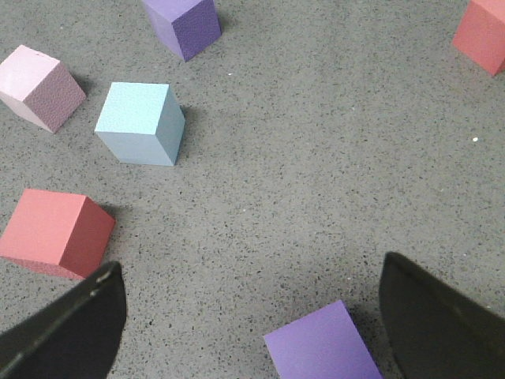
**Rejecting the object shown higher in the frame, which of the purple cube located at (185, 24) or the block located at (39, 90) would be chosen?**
the block

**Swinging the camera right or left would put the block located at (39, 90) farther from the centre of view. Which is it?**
right

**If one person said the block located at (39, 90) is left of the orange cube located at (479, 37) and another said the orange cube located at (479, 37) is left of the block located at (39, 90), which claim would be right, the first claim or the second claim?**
the first claim

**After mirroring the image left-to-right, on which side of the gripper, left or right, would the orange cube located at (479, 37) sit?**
left

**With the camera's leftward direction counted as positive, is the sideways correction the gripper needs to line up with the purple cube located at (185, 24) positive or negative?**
positive

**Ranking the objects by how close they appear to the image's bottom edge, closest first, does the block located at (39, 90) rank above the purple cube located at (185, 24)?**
yes

